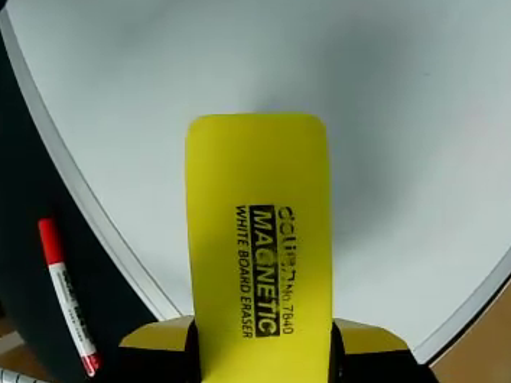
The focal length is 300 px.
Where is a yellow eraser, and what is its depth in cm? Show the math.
Location: (259, 172)
Opposite edges: (191, 263), (331, 259)
Span in pixels = sqrt((331 - 191)^2 + (263 - 259)^2) = 140 px
Physical span ≈ 4.3 cm
Depth = focal length * physical span / span in pixels = 300 * 4.3 / 140 = 9.2 cm
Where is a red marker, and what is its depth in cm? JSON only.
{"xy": [49, 237], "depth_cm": 19.9}
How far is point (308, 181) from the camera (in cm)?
9.6
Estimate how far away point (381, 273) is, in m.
0.187
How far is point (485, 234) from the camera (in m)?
0.182
